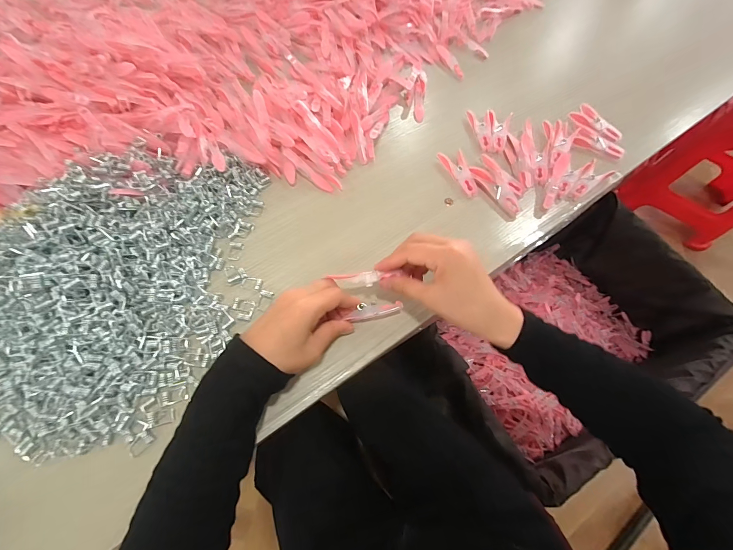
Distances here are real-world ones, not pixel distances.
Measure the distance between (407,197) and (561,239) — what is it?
821mm

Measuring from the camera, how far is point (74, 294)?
1.071ft

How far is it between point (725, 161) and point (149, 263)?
1.859m

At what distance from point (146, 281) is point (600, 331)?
1.061 meters

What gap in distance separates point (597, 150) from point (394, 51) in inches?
13.88

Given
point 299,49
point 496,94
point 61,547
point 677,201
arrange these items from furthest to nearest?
point 496,94 > point 677,201 > point 299,49 > point 61,547

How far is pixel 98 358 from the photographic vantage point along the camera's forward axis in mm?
316

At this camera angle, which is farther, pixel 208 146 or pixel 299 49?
pixel 299 49

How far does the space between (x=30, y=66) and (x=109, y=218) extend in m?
0.261

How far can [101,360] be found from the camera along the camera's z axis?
1.035ft

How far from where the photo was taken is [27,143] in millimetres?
389

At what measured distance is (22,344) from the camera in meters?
0.314

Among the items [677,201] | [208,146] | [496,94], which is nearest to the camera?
[208,146]

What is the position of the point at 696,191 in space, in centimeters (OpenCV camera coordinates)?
(135.8, -34.6, 134.1)

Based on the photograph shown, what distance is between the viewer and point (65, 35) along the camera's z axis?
0.463 m

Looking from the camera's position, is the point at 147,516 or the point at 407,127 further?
the point at 407,127

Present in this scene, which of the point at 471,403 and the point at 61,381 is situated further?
the point at 471,403

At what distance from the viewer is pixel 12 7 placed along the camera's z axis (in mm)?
534

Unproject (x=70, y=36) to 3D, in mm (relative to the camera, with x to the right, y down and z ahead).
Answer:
(-413, -332, 459)

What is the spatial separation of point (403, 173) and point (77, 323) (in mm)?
403

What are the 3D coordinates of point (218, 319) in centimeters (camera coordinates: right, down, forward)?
(-15.9, 4.8, 35.1)

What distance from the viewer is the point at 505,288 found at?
86.1 centimetres

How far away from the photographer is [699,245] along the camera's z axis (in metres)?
1.241
